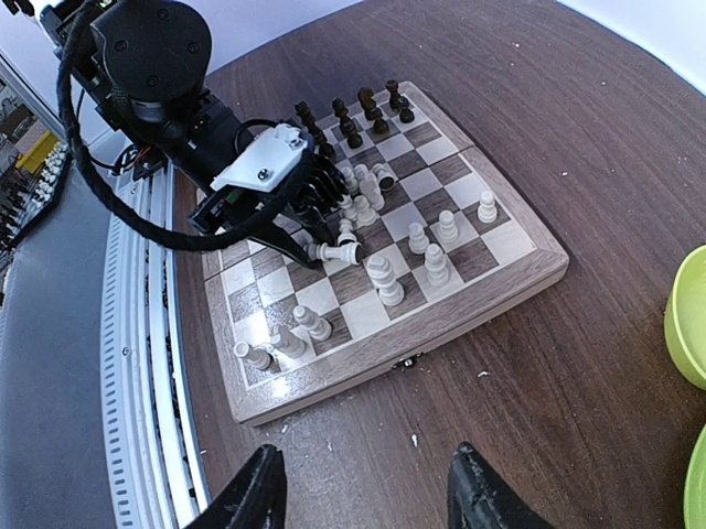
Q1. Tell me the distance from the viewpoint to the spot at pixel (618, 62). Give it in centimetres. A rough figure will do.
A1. 37 centimetres

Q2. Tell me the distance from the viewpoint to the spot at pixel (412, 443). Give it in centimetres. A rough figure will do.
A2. 24 centimetres

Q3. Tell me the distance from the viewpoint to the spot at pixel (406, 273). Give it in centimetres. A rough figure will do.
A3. 29 centimetres

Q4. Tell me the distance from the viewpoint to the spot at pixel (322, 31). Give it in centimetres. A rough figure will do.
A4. 60 centimetres

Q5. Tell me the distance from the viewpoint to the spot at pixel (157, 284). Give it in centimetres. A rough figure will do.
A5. 39 centimetres

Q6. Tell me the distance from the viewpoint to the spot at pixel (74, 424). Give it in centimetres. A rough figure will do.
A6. 33 centimetres

